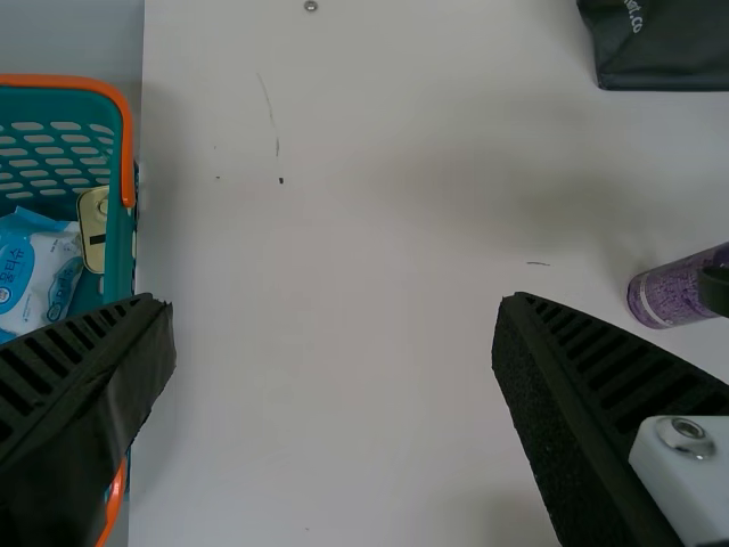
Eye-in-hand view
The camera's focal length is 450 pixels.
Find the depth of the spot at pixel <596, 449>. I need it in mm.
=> 69
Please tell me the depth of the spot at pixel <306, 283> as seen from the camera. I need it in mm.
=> 395
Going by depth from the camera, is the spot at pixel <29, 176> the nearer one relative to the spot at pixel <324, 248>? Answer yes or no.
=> No.
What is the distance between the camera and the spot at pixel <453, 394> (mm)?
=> 385
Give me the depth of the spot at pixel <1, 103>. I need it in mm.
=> 379
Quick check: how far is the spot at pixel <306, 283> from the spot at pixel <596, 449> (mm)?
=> 338
